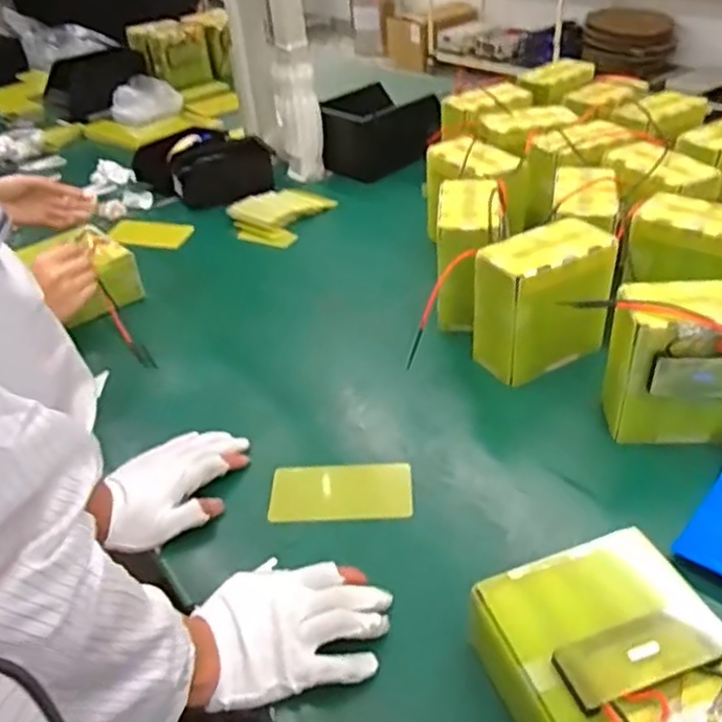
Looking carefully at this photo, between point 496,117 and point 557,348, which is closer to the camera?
point 557,348

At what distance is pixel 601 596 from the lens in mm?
476

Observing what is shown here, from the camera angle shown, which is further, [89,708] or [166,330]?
[166,330]

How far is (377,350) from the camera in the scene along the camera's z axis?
2.835 feet

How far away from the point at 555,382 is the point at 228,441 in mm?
372

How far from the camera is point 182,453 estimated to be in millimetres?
679

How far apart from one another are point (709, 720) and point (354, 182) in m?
1.032

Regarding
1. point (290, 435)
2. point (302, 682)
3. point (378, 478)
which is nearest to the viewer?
point (302, 682)

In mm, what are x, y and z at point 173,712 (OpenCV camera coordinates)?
(-106, 199, 390)

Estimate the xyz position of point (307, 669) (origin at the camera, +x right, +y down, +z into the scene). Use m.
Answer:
(-0.039, 0.222, 0.497)

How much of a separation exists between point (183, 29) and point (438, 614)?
71.02 inches

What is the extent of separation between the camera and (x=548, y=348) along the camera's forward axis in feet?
2.552

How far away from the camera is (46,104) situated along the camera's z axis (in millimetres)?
1734

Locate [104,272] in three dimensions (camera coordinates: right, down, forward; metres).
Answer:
(-0.342, -0.118, 0.920)

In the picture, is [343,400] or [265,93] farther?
[265,93]

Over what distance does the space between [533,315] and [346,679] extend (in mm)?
408

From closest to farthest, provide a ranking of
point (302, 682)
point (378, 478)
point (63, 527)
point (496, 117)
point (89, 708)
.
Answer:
point (63, 527), point (89, 708), point (302, 682), point (378, 478), point (496, 117)

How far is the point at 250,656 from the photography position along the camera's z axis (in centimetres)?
50.5

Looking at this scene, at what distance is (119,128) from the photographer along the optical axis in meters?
1.622

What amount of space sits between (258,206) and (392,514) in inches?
26.49

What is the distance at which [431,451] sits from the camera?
2.361 ft

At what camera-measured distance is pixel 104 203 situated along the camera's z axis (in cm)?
118.5

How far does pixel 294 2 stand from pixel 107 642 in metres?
1.078
